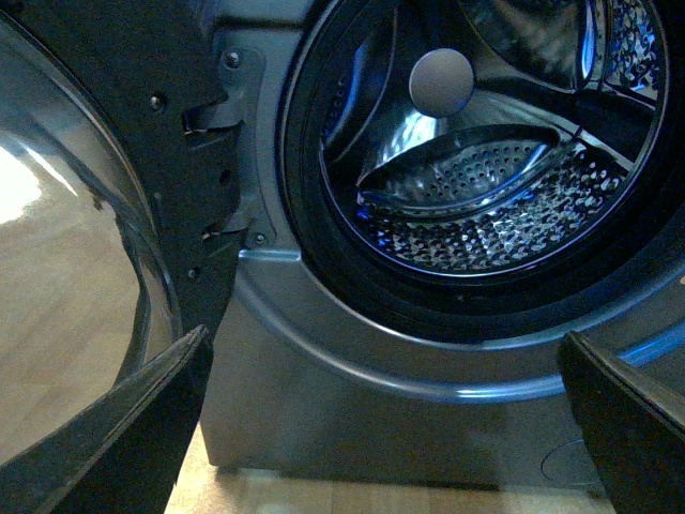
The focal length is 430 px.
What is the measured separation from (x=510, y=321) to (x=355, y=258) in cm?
17.7

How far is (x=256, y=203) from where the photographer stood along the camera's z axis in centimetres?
37.1

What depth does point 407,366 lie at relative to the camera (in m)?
0.47

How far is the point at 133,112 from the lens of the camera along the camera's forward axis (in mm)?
231

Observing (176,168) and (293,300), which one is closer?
(176,168)

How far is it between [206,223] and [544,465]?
1.691ft

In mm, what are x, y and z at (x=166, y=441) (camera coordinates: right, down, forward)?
(-33, 33, 79)

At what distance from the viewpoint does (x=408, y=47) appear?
67.7 cm

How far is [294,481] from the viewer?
1.992 ft

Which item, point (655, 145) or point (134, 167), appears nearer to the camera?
point (134, 167)

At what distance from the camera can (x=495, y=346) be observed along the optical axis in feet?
1.48

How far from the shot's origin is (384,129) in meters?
0.76

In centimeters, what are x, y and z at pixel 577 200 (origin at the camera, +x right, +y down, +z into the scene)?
(29.1, -7.7, 52.5)

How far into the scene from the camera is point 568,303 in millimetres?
435

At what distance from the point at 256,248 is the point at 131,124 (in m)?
0.18

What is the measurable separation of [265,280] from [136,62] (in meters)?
0.23

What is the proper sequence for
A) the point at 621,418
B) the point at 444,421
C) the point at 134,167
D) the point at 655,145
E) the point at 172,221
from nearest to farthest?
the point at 621,418
the point at 134,167
the point at 172,221
the point at 655,145
the point at 444,421

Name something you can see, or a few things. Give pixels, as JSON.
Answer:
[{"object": "glass door", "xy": [64, 236]}]
